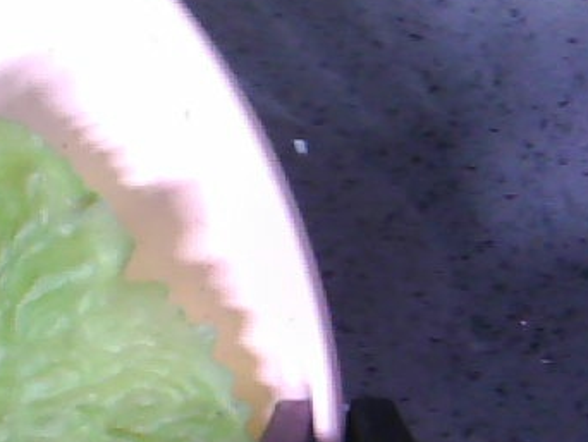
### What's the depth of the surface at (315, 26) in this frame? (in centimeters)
It's 21.6 centimeters away.

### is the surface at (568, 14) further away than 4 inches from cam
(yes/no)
Yes.

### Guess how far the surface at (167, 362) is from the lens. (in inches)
It's about 5.0 inches away.

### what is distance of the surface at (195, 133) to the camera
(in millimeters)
Around 141 millimeters.

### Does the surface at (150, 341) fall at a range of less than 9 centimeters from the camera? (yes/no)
No.

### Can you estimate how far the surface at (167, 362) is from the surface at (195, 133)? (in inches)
Estimated: 1.5 inches.

